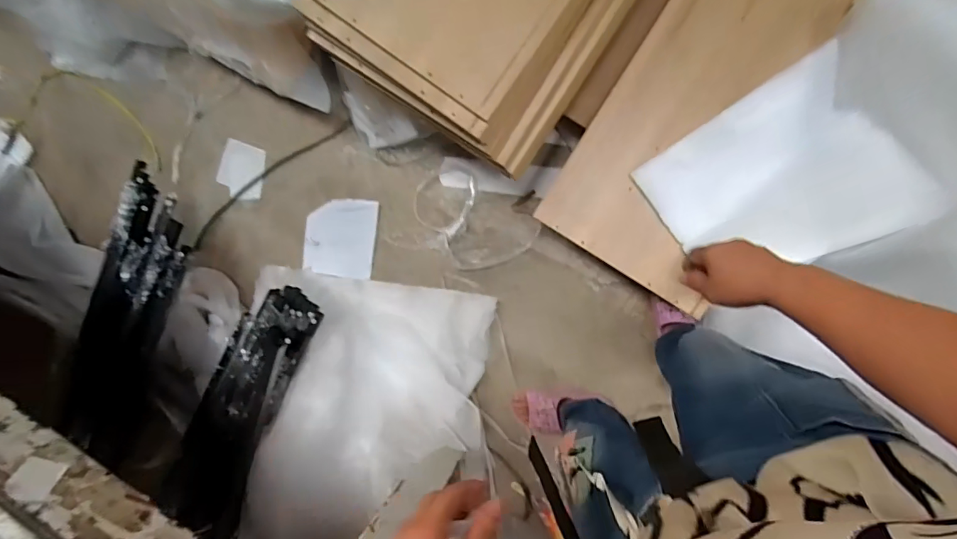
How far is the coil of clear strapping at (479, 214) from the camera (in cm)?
121.2
